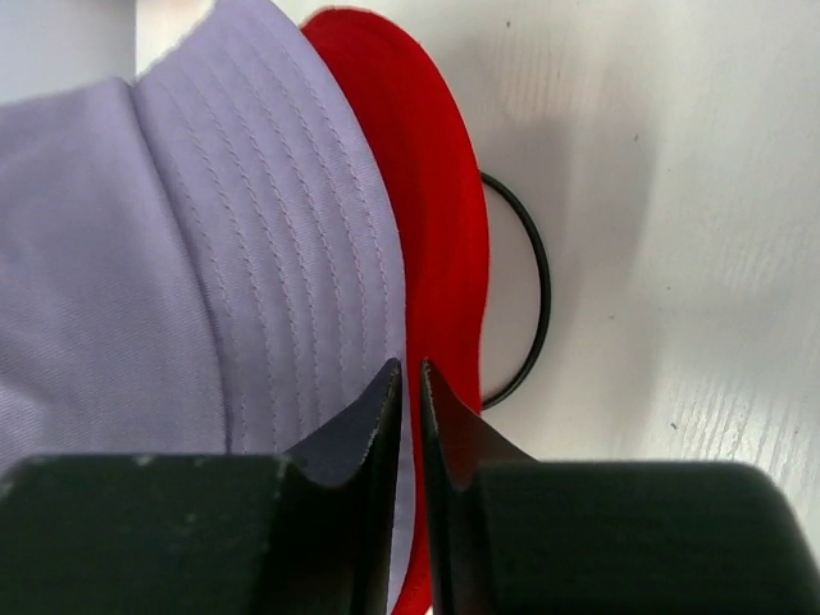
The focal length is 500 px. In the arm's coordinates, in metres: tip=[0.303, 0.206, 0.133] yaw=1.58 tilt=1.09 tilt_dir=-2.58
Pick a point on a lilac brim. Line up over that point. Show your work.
Lilac brim: pixel (192, 256)
Going straight down, the gripper lands at: (595, 339)
Gap right in the picture ≈ -0.027 m
Gap up in the picture ≈ 0.031 m
Picture right, in the arm's axes = (cos(yaw), sin(yaw)) = (cos(1.58), sin(1.58)) = (-0.009, 1.000)
Picture up, in the arm's axes = (-sin(yaw), cos(yaw)) = (-1.000, -0.009)
Move = gap right × picture right + gap up × picture up = -0.027 × (-0.009, 1.000) + 0.031 × (-1.000, -0.009) = (-0.031, -0.027) m
New position = tip + move = (0.303, 0.206) + (-0.031, -0.027) = (0.272, 0.179) m
Length of the move = √((-0.031)² + (-0.027)²) = 0.041 m
Lined up to begin with (within 0.02 m)? 0.041 ≥ 0.02, so no
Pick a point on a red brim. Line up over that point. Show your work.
Red brim: pixel (436, 192)
Going straight down, the gripper lands at: (595, 339)
Gap right in the picture ≈ -0.003 m
Gap up in the picture ≈ 0.053 m
Picture right, in the arm's axes = (cos(yaw), sin(yaw)) = (cos(1.58), sin(1.58)) = (-0.009, 1.000)
Picture up, in the arm's axes = (-sin(yaw), cos(yaw)) = (-1.000, -0.009)
Move = gap right × picture right + gap up × picture up = -0.003 × (-0.009, 1.000) + 0.053 × (-1.000, -0.009) = (-0.053, -0.003) m
New position = tip + move = (0.303, 0.206) + (-0.053, -0.003) = (0.250, 0.203) m
Length of the move = √((-0.053)² + (-0.003)²) = 0.053 m
Lined up to begin with (within 0.02 m)? 0.053 ≥ 0.02, so no
